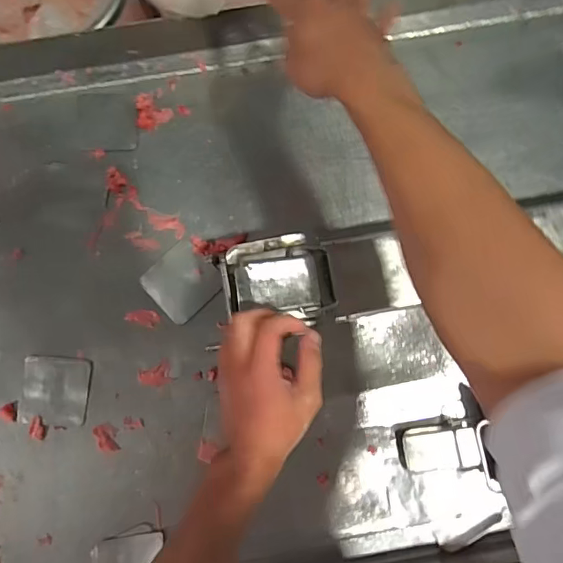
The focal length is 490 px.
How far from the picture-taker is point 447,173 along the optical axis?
0.316 meters

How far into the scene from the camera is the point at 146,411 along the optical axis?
25.35 inches

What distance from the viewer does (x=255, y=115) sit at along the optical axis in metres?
0.670

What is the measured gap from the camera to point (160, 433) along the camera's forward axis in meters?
0.638

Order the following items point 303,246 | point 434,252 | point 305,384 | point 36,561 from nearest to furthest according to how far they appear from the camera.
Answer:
1. point 434,252
2. point 305,384
3. point 303,246
4. point 36,561

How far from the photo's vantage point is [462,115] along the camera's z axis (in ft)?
2.211

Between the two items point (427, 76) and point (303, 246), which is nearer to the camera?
point (303, 246)

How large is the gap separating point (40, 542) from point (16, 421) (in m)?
0.153

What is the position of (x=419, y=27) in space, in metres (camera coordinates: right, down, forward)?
(0.193, -0.356, 0.691)

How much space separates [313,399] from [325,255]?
174 mm

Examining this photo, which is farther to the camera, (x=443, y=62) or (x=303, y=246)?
(x=443, y=62)

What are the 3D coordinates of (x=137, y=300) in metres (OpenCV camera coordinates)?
(-0.192, 0.025, 0.661)

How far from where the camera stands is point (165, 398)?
64.5 centimetres

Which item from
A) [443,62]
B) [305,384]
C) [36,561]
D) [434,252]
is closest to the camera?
[434,252]

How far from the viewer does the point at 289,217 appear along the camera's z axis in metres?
0.668

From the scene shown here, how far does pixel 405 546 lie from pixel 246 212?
47.7cm

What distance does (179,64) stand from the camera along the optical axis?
699 millimetres

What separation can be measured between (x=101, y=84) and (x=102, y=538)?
601 millimetres

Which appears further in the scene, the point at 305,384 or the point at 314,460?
the point at 314,460

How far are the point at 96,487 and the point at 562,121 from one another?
0.794 meters

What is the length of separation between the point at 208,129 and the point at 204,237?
0.481 ft

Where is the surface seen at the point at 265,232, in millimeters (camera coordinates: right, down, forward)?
(-22, -67, 668)

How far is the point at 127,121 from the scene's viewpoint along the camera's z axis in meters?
0.680
